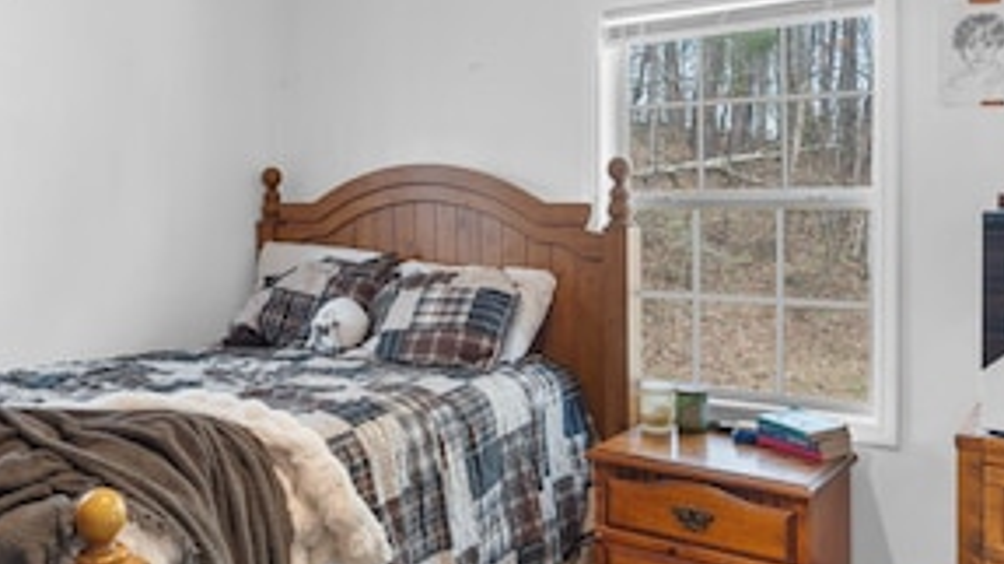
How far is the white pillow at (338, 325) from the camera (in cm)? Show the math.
Endpoints: (309, 325), (371, 325)
Real size ≈ 21.6 cm
Apparent size = 371 − 309 = 62 px
Focal length ≈ 1040 px
Depth = focal length × real size ÷ apparent size = 1040 × 21.6 ÷ 62 = 362.3 cm
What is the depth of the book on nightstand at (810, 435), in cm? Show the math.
Endpoints: (754, 435), (853, 436)
Real size ≈ 28.1 cm
Apparent size = √((853 − 754)² + (436 − 435)²) = 99 px
Depth = focal length × real size ÷ apparent size = 1040 × 28.1 ÷ 99 = 295.2 cm
